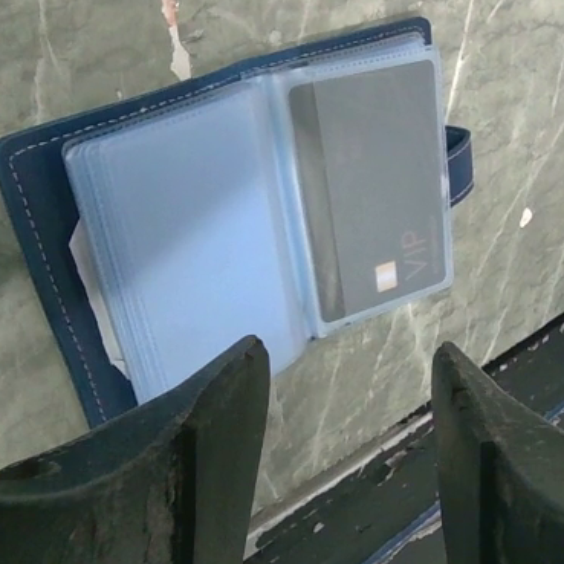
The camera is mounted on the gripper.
Sweeping the grey credit card located at (366, 116) closer to the wallet: fingers go on which side of the grey credit card located at (366, 116), right or left, in the camera view?
=> right
Which way, left or right, should the view swing so the shot moves off the grey credit card located at (366, 116) and onto the wallet?
=> left
